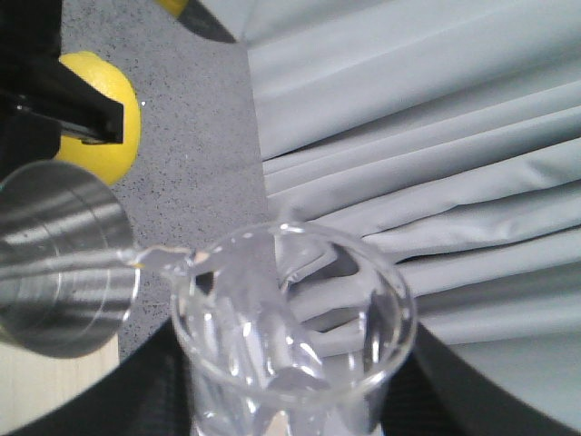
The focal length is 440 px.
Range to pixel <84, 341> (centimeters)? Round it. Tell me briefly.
Relative to the camera, pixel <84, 341> sits at a depth of 11 centimeters.
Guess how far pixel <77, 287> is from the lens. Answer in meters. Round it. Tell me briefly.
The camera sees pixel <77, 287> at a depth of 0.12 meters.
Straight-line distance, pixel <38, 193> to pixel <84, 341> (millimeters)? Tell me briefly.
The Euclidean distance from pixel <38, 193> to pixel <84, 341> measures 38 millimeters.
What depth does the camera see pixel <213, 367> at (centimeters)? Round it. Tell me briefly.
The range from the camera to pixel <213, 367> is 8 centimeters.
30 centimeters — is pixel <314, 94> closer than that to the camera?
no
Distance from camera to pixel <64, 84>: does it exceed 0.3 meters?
no
